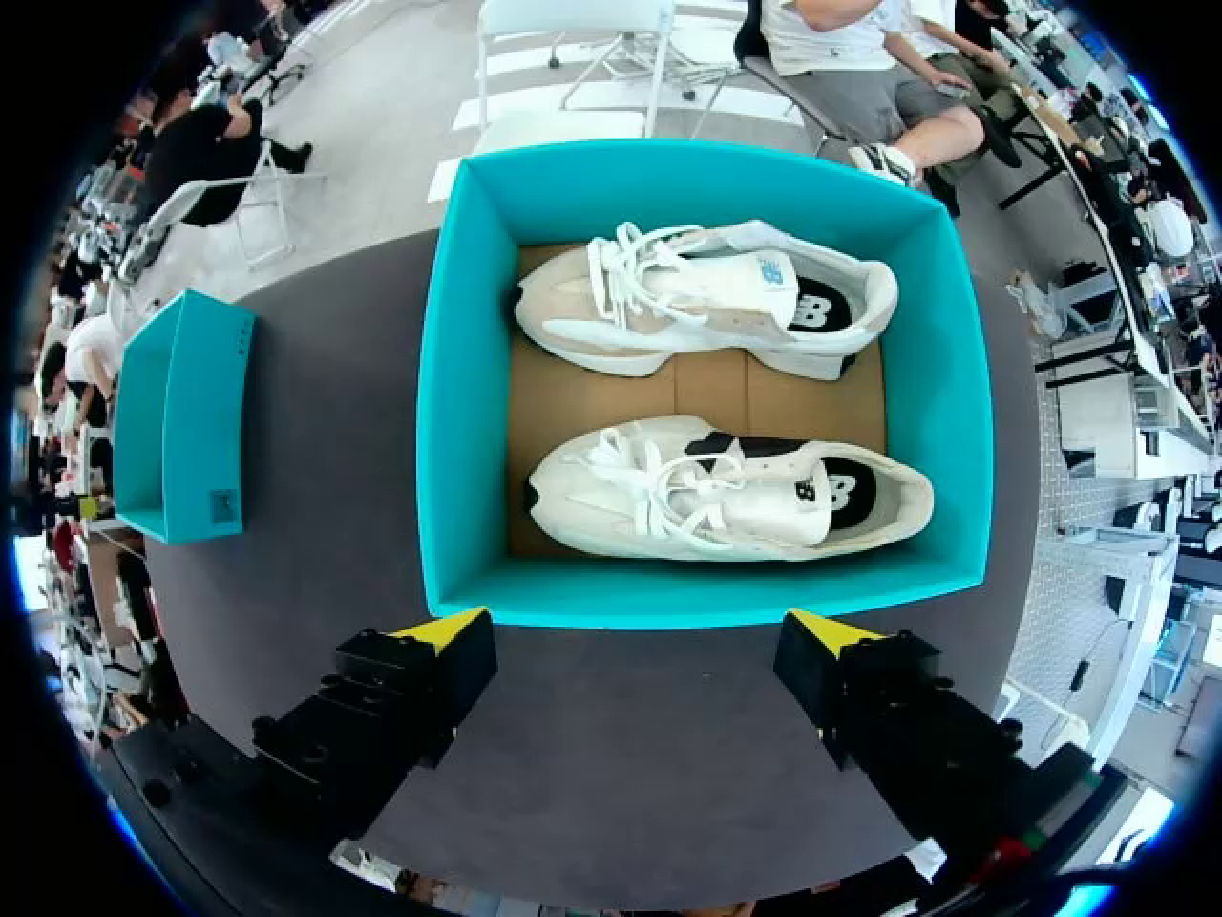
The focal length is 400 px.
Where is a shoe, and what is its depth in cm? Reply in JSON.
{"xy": [673, 488], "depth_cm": 24.6}
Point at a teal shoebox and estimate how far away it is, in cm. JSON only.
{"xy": [566, 191], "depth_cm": 24.6}
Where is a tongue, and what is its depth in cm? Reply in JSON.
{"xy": [757, 281], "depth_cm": 24.0}
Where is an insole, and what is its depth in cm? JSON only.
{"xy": [825, 310], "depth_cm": 28.8}
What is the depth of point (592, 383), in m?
0.332
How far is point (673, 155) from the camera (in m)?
0.207
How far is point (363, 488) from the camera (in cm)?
33.6
